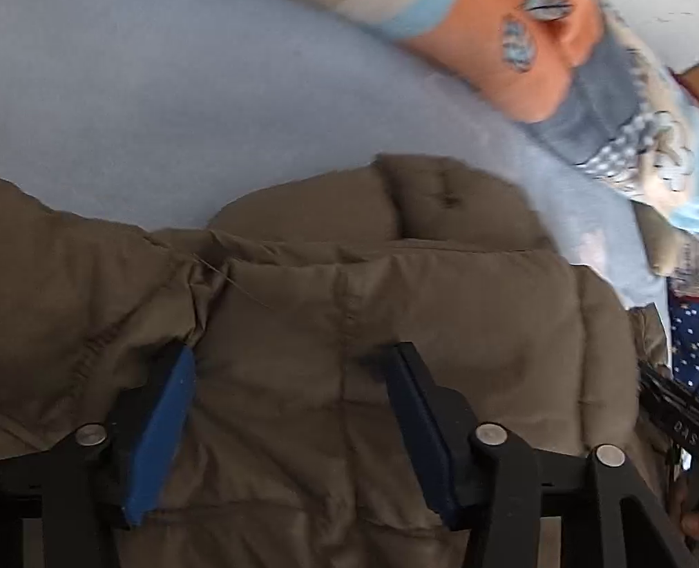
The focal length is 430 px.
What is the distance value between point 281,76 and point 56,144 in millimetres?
138

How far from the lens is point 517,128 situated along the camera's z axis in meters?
0.394

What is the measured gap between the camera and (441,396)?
0.319 ft

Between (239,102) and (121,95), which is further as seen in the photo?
(239,102)

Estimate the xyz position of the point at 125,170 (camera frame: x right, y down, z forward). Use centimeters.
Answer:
(-9.9, -5.0, 16.6)

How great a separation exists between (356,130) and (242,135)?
80 millimetres

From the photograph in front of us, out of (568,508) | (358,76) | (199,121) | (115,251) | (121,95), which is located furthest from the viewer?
(358,76)

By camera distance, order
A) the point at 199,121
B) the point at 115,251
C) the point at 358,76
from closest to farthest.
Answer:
the point at 115,251
the point at 199,121
the point at 358,76

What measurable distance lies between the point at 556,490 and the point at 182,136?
0.664ft

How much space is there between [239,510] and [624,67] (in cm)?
51.0

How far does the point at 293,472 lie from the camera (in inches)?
4.55

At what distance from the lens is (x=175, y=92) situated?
18.8 centimetres

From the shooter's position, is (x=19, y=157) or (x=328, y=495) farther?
(x=19, y=157)

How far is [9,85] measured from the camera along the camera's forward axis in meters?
0.135

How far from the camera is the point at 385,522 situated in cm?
11.4

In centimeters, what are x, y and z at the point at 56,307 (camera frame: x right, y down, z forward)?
(-8.1, 0.9, 9.8)

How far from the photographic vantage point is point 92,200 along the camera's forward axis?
15.4 cm

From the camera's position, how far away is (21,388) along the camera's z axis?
9.5 centimetres

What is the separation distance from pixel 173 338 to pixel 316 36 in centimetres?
23.7

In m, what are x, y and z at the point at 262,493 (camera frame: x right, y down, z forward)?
(-0.023, 0.062, 0.112)

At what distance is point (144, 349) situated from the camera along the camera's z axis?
0.356ft

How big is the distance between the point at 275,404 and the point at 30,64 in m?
0.194
